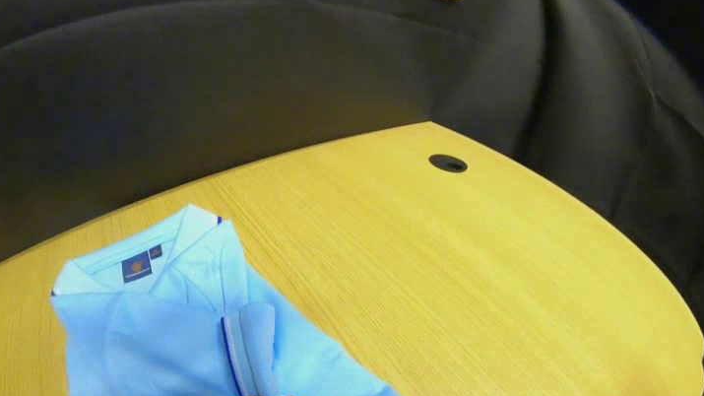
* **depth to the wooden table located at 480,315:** 0.22m
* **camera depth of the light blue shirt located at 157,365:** 0.14m
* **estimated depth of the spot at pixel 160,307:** 0.17m
